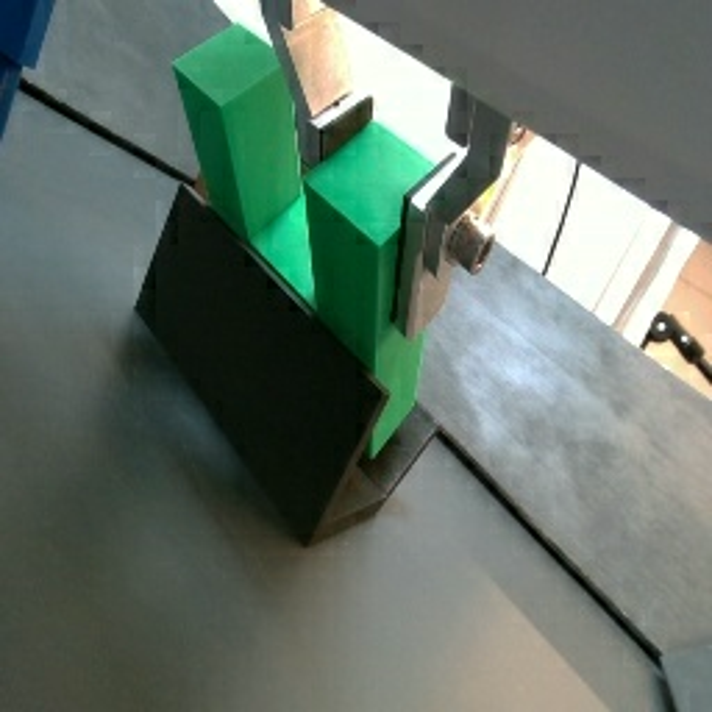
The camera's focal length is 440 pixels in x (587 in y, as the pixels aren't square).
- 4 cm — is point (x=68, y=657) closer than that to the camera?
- no
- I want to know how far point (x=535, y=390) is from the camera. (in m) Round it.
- 0.38 m
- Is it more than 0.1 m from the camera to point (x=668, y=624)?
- yes
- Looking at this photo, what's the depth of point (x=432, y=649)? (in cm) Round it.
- 15 cm
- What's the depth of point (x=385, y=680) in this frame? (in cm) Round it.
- 12 cm
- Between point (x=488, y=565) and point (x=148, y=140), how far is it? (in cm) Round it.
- 45 cm
